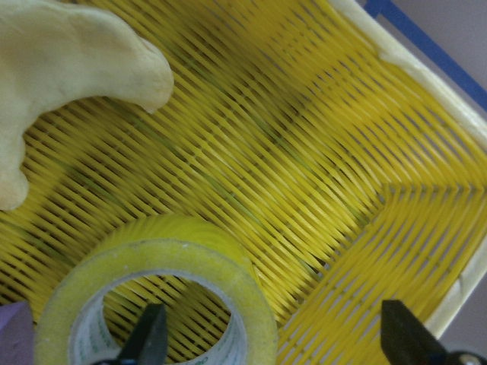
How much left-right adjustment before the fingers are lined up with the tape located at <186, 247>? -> 4 centimeters left
